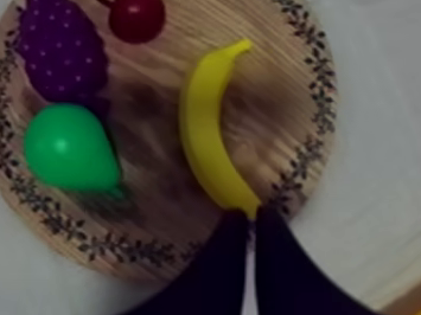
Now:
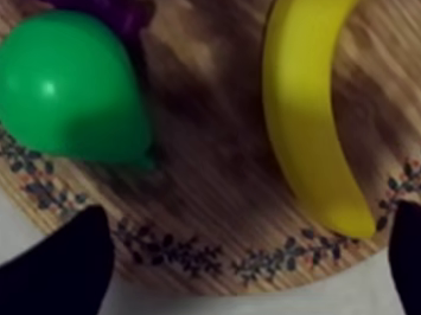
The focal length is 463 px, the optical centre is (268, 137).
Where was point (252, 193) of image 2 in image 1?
[186, 207]
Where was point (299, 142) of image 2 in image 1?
[205, 161]
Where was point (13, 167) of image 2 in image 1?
[34, 209]
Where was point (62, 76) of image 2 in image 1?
[69, 137]
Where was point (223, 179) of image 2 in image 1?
[167, 200]
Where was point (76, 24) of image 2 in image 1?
[73, 108]
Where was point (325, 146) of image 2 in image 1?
[220, 162]
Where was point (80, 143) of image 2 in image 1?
[81, 175]
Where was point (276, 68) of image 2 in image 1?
[185, 122]
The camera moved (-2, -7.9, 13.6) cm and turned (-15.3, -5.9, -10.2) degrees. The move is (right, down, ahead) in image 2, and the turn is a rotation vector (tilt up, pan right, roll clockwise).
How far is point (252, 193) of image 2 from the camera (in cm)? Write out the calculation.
Match in image 1: (186, 207)
Lens distortion: small
Without the rotation = (186, 207) rotated by (15.3, 5.9, 10.2) degrees = (235, 72)
Disparity in y = 72 - 193 = -121 px
Pixels from centre = 72 - 137 = -65 px
Depth = (focal length * move down - pixels from centre * move ahead) / disparity = (463 * (-7.9) - (-65) * 13.6) / (-121) = (-3657.7 - (-884)) / (-121) = -2773.7 / (-121) = 22.9 cm
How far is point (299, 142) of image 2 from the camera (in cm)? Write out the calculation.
Match in image 1: (205, 161)
Lens distortion: small
Without the rotation = (205, 161) rotated by (15.3, 5.9, 10.2) degrees = (260, 29)
Disparity in y = 29 - 142 = -113 px
Pixels from centre = 29 - 137 = -108 px
Depth = (focal length * move down - pixels from centre * move ahead) / disparity = (463 * (-7.9) - (-108) * 13.6) / (-113) = (-3657.7 - (-1468.8)) / (-113) = -2188.9 / (-113) = 19.4 cm
